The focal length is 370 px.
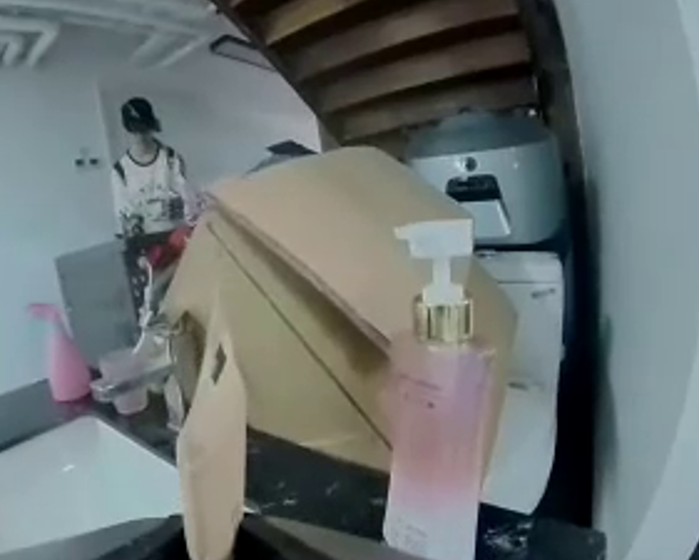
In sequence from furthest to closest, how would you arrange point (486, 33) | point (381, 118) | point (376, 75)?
point (381, 118) → point (376, 75) → point (486, 33)

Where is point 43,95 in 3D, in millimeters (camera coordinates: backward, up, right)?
(-1897, 1368, -1965)

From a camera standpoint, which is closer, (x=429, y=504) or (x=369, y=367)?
(x=429, y=504)

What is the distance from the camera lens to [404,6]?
5.823ft

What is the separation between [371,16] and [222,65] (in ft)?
6.722

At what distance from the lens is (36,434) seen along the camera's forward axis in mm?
440

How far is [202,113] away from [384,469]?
3.447 meters

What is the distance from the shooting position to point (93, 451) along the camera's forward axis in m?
0.471

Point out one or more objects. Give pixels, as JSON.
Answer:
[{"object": "upright wrapped toothbrush", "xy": [212, 504]}]

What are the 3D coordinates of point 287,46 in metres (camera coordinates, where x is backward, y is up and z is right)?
(-1.955, 1.311, -0.272)

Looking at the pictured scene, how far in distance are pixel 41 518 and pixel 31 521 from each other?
0.013 meters

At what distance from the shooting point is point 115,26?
2.038 metres

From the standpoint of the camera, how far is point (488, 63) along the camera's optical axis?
194.0cm

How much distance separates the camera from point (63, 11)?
1.601 metres

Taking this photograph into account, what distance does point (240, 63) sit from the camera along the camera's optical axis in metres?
3.435

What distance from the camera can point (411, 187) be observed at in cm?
68.6

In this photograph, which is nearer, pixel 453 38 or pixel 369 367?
pixel 369 367

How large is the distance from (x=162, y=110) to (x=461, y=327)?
3.281 m
